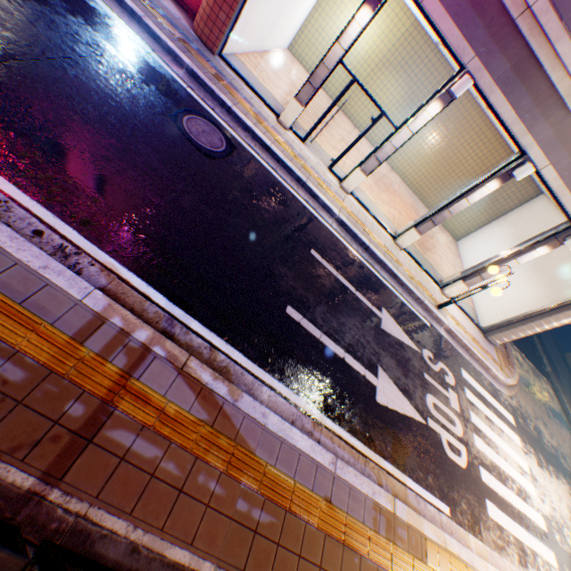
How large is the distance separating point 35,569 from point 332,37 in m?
17.8

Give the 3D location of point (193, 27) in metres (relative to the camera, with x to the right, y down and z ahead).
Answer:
(-2.72, -7.62, 8.42)

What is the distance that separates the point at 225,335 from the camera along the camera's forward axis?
4434mm

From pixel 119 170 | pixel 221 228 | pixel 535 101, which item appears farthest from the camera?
pixel 535 101

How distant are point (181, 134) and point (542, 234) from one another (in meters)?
11.2

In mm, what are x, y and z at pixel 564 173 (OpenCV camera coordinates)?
(7561, -3036, 7742)

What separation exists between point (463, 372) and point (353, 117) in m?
12.9

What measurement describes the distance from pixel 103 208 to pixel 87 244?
699mm

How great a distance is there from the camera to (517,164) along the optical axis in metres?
7.95

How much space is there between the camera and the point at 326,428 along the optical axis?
4789mm

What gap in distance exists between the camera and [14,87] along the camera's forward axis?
13.7ft

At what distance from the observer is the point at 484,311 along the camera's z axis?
12523 mm

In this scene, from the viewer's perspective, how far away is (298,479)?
12.6 ft

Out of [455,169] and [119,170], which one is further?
[455,169]

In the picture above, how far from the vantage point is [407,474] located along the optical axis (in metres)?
5.51

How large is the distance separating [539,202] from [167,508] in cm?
1912

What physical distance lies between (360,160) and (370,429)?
448 inches

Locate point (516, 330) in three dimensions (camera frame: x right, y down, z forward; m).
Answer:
(9.04, 1.77, 11.19)

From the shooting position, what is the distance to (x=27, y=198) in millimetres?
3572

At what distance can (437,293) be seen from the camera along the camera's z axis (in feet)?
35.6

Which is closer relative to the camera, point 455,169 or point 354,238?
point 354,238

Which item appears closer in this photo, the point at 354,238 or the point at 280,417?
the point at 280,417

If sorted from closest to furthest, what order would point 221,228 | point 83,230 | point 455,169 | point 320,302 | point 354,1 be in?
point 83,230, point 221,228, point 320,302, point 354,1, point 455,169
